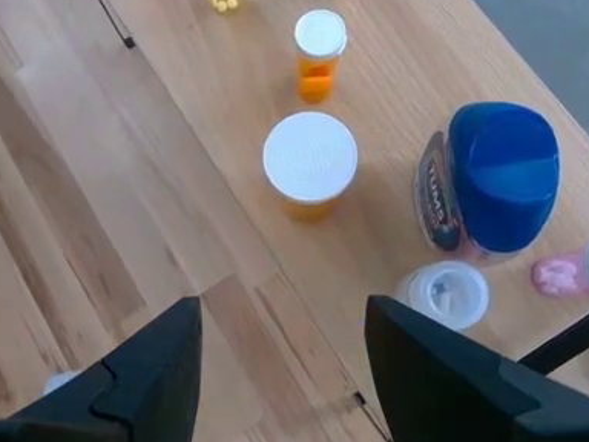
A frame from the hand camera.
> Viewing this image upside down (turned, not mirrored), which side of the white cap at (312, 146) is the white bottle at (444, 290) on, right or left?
left
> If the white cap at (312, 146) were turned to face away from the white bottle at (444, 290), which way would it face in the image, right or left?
left
